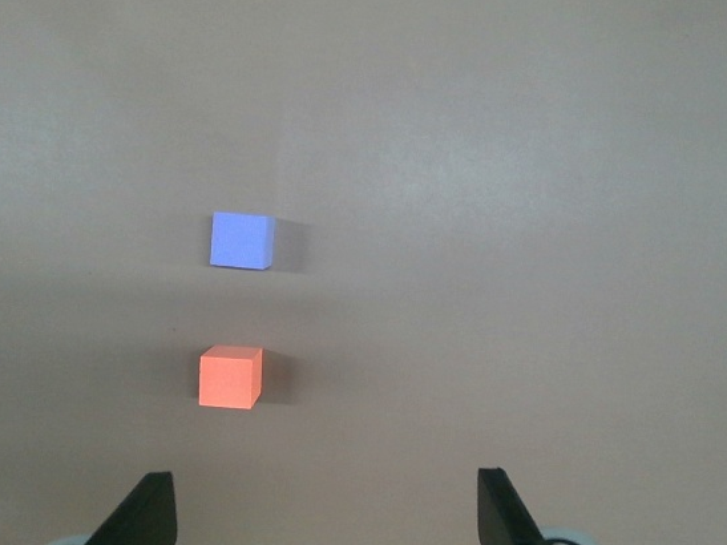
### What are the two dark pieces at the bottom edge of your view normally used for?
They look like gripper fingers, which are used for grasping and holding objects.

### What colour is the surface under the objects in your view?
It is a greyish brown.

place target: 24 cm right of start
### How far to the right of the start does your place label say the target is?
24 cm

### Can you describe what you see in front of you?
Two small cubes, one blue and one orange, sit on a plain grey-brown surface, with the dark tips of a gripper at the bottom edge.

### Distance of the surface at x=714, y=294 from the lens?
The camera is 25.0 in from the surface at x=714, y=294.

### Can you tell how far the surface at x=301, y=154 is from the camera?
That's 24.7 in.

